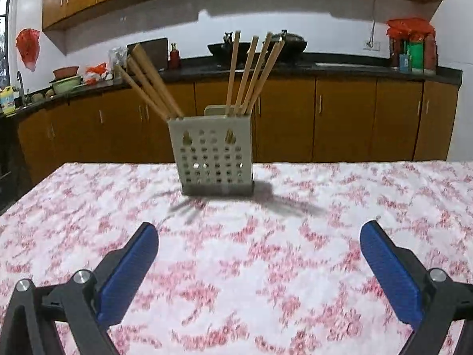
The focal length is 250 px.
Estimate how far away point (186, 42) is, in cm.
188.7
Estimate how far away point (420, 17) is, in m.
1.656
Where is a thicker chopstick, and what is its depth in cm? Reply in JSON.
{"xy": [138, 52], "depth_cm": 28.5}
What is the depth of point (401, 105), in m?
1.466
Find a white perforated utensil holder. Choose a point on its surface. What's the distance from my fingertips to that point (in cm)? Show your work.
Where the fingertips would meet: at (261, 224), depth ~ 12.9 cm
White perforated utensil holder: at (211, 147), depth ~ 38.6 cm
Ahead = object depth - fingertip depth = 38.6 - 12.9 = 25.7 cm
Right of the fingertips ~ -7.7 cm
Down from the fingertips ~ -5.1 cm
Straight-line distance = sqrt(ahead**2 + right**2 + down**2) = sqrt(25.7**2 + (-7.7)**2 + (-5.1)**2) = 27.3 cm
